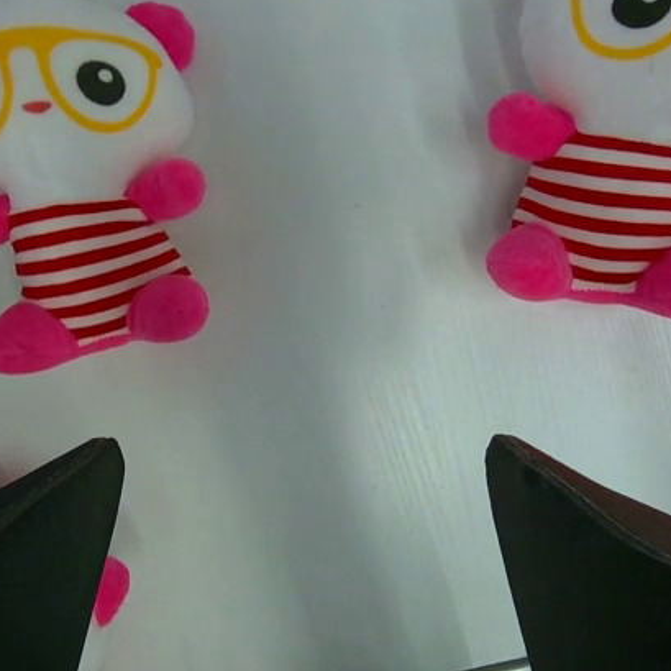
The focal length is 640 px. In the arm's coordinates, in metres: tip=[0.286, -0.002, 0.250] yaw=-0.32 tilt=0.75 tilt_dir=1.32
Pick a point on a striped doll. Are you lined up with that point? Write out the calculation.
Striped doll: at (643, 74)
Spot straight below the gripper: (332, 356)
Gap right in the image ≈ 0.140 m
Gap up in the image ≈ 0.132 m
Image right, in the arm's axes = (cos(yaw), sin(yaw)) = (cos(-0.32), sin(-0.32)) = (0.949, -0.315)
Image up, in the arm's axes = (-sin(yaw), cos(yaw)) = (0.315, 0.949)
Move = gap right * image right + gap up * image up = 0.140 * (0.949, -0.315) + 0.132 * (0.315, 0.949) = (0.174, 0.081) m
Target = tip + move = (0.286, -0.002) + (0.174, 0.081) = (0.460, 0.079) m
Distance to move = sqrt(0.174^2 + 0.081^2) = 0.192 m
Lined up (within 0.02 m)? 0.192 >= 0.02, so no
